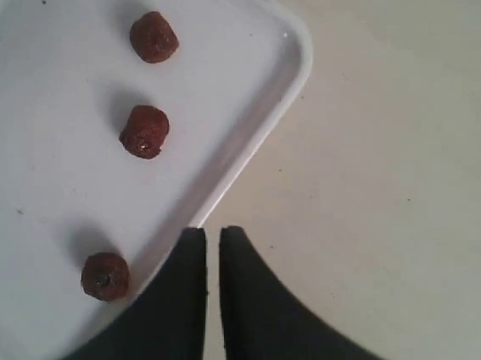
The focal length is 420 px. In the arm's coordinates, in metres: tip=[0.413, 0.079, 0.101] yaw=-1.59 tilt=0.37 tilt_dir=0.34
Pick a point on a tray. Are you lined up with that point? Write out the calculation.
Tray: at (41, 190)
Spot straight below the gripper: (235, 198)
Offset right in the image: about -0.114 m
Offset up in the image: about 0.001 m
Image right, in the arm's axes = (cos(yaw), sin(yaw)) = (cos(-1.59), sin(-1.59)) = (-0.019, -1.000)
Image up, in the arm's axes = (-sin(yaw), cos(yaw)) = (1.000, -0.019)
Move = offset right * image right + offset up * image up = -0.114 * (-0.019, -1.000) + 0.001 * (1.000, -0.019) = (0.003, 0.114) m
Goal = tip + move = (0.413, 0.079) + (0.003, 0.114) = (0.416, 0.193) m
Distance to move = sqrt(0.003^2 + 0.114^2) = 0.114 m
Lined up (within 0.02 m)? 0.114 >= 0.02, so no
